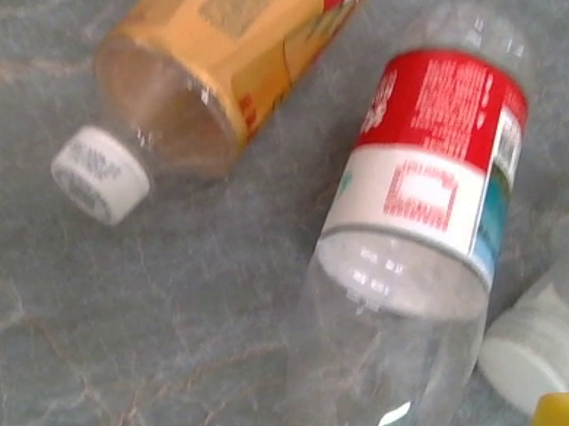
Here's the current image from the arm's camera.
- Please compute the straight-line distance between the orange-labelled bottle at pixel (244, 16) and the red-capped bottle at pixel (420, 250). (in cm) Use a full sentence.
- Going straight from the orange-labelled bottle at pixel (244, 16) to the red-capped bottle at pixel (420, 250) covers 9.8 cm.
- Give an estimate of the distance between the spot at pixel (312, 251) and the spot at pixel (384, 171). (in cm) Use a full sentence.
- The straight-line distance between the spot at pixel (312, 251) and the spot at pixel (384, 171) is 5.3 cm.
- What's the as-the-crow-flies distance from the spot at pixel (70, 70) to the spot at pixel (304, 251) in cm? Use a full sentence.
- Going straight from the spot at pixel (70, 70) to the spot at pixel (304, 251) covers 12.5 cm.
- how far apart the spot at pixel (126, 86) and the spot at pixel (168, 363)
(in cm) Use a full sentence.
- The Euclidean distance from the spot at pixel (126, 86) to the spot at pixel (168, 363) measures 10.1 cm.
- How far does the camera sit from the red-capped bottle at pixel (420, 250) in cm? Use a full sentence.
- Looking through the camera, the red-capped bottle at pixel (420, 250) is about 19.4 cm away.
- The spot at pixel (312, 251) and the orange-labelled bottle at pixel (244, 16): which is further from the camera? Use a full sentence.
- Of the spot at pixel (312, 251) and the orange-labelled bottle at pixel (244, 16), the one with the larger depth is the spot at pixel (312, 251).
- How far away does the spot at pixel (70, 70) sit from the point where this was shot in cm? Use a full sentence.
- From the lens, the spot at pixel (70, 70) is about 23.6 cm away.
